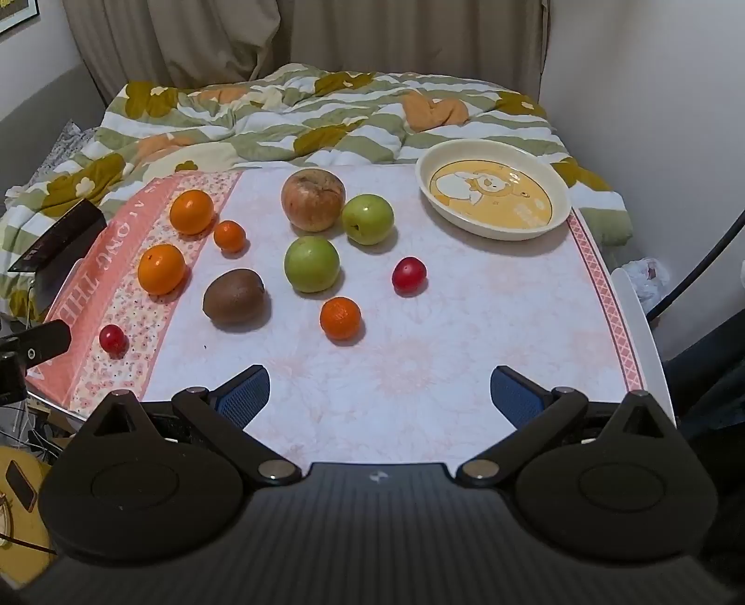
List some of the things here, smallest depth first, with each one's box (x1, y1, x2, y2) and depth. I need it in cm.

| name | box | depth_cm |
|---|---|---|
| red cherry tomato | [99, 324, 127, 355] | 27.7 |
| orange fruit | [320, 297, 361, 340] | 28.7 |
| brown kiwi | [203, 269, 265, 324] | 29.1 |
| green apple | [284, 236, 340, 293] | 30.7 |
| orange fruit | [138, 244, 186, 296] | 31.3 |
| red cherry tomato | [392, 257, 427, 294] | 32.1 |
| green apple | [341, 194, 394, 245] | 34.3 |
| orange fruit | [213, 220, 246, 253] | 35.2 |
| orange fruit | [169, 190, 214, 235] | 37.0 |
| yellow white plate | [416, 140, 571, 241] | 42.7 |
| white plastic bag | [622, 258, 669, 313] | 65.7 |
| floral blanket | [0, 64, 631, 321] | 98.2 |
| beige curtain | [64, 0, 548, 102] | 104.9 |

